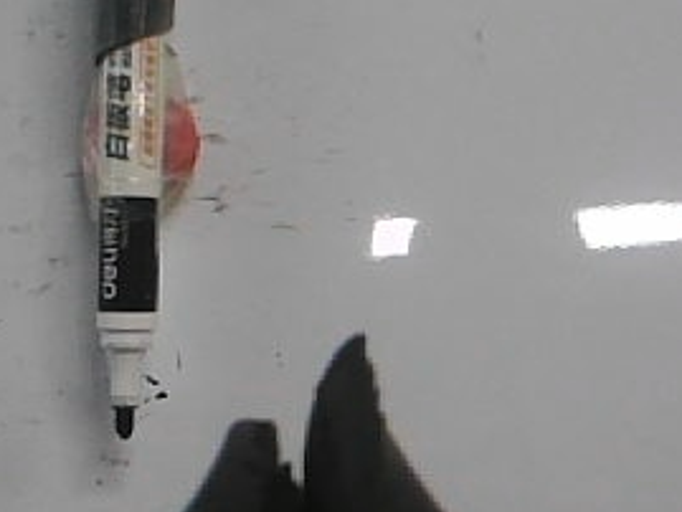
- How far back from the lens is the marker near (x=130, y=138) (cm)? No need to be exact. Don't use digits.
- Thirty centimetres
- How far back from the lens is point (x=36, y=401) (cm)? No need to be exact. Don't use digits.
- Thirty-one centimetres
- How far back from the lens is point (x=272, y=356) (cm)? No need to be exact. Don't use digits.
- Thirty-two centimetres
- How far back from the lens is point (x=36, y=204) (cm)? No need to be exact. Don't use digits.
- Thirty-two centimetres
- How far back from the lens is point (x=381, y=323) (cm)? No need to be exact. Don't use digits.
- Thirty-two centimetres
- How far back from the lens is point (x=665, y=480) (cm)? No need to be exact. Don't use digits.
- Thirty-one centimetres
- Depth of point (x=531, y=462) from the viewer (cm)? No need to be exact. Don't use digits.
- Thirty-one centimetres
